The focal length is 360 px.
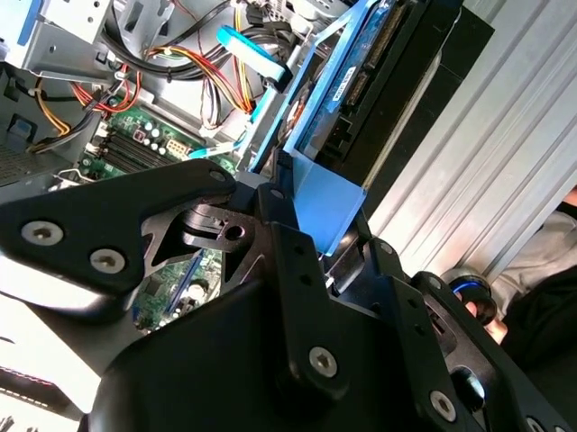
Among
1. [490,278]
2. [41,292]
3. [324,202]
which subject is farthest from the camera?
[490,278]

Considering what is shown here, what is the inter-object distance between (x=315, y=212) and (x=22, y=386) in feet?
1.079

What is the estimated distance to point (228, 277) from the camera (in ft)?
0.359

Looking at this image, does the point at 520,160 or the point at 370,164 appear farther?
the point at 520,160

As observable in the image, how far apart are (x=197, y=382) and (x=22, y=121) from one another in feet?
1.502

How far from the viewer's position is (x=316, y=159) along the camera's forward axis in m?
0.140

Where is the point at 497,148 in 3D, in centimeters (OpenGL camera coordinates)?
(25.9, 8.1, -43.6)

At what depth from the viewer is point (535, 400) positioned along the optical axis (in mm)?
85

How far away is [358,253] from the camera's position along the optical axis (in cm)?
12.8

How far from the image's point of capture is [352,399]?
6.8 cm

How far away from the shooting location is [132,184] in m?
0.087

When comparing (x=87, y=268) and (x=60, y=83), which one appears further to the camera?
(x=60, y=83)

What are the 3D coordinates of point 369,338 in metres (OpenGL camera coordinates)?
(0.019, -0.029, -0.084)

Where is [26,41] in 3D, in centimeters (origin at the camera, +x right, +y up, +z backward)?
(-16.8, 11.2, -22.8)

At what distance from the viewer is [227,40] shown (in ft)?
0.703

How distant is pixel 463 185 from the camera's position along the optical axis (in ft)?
1.470

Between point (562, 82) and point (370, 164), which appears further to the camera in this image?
point (562, 82)

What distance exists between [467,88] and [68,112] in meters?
0.456

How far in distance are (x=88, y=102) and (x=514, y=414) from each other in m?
0.395

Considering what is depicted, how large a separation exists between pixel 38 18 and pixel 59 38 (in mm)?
28

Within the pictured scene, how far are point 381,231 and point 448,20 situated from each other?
34.9 centimetres

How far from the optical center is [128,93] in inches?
14.60

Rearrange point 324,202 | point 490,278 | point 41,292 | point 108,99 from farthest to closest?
point 490,278, point 108,99, point 324,202, point 41,292
